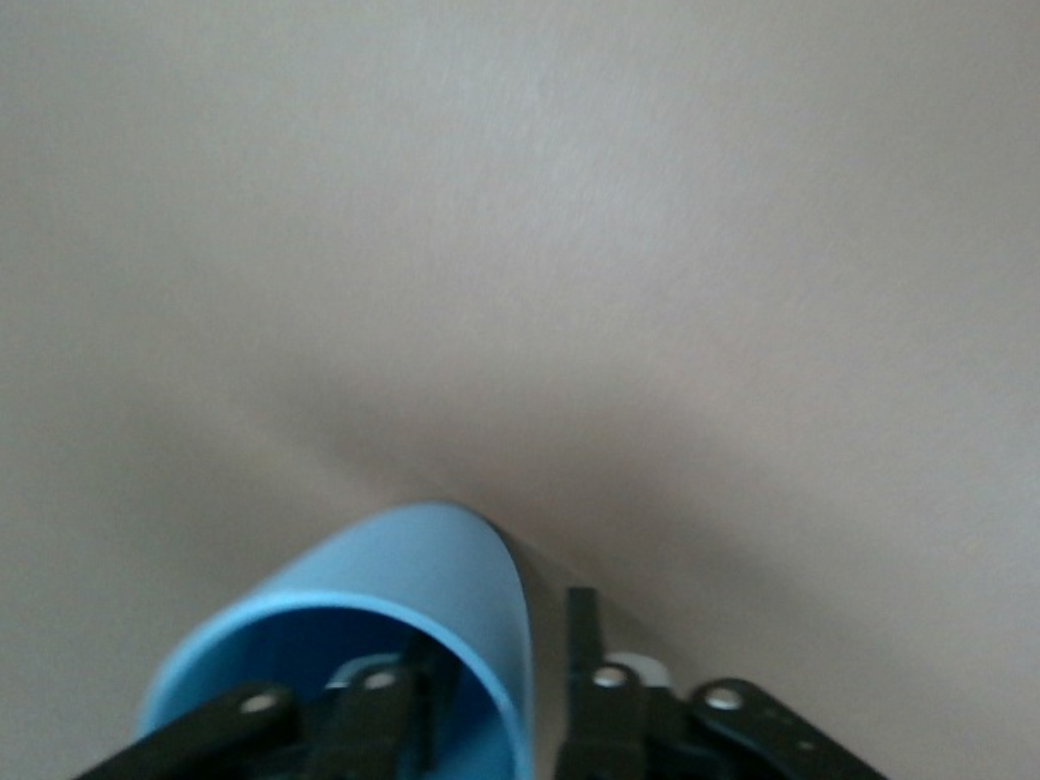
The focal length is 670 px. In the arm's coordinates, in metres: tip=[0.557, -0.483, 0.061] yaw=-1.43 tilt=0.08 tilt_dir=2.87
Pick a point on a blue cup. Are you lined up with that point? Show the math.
Blue cup: at (386, 582)
Spot straight below the gripper: (511, 627)
Gap right in the picture ≈ -0.024 m
Gap up in the picture ≈ 0.024 m
Picture right, in the arm's axes = (cos(yaw), sin(yaw)) = (cos(-1.43), sin(-1.43)) = (0.140, -0.990)
Picture up, in the arm's axes = (-sin(yaw), cos(yaw)) = (0.990, 0.140)
Move = gap right × picture right + gap up × picture up = -0.024 × (0.140, -0.990) + 0.024 × (0.990, 0.140) = (0.020, 0.027) m
Goal = tip + move = (0.557, -0.483) + (0.020, 0.027) = (0.577, -0.456) m
Length of the move = √(0.020² + 0.027²) = 0.034 m
Lined up (within 0.02 m)? 0.034 ≥ 0.02, so no
